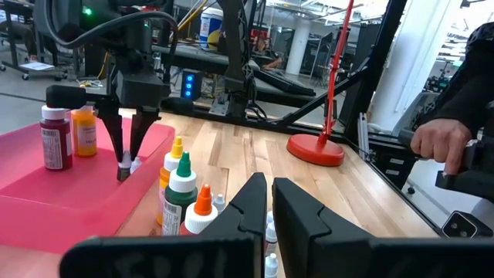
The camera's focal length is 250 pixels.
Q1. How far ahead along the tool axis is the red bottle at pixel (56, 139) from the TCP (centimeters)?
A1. Around 25.7 centimeters to go.

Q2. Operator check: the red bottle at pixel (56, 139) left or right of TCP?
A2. That's left.

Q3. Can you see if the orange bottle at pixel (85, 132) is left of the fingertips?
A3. yes

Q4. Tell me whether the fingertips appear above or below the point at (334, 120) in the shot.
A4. The fingertips appear below the point at (334, 120) in the shot.

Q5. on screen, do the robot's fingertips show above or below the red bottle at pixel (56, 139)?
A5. The robot's fingertips appear below the red bottle at pixel (56, 139) in the shot.

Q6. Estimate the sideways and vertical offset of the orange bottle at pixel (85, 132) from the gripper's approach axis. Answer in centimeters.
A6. Go 29.4 centimeters left and 7.6 centimeters down.

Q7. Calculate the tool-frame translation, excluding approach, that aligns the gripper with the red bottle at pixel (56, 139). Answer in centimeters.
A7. Move 30.4 centimeters left and 7.1 centimeters down.

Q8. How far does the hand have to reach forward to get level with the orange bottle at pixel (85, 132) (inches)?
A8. 12.2 inches forward.

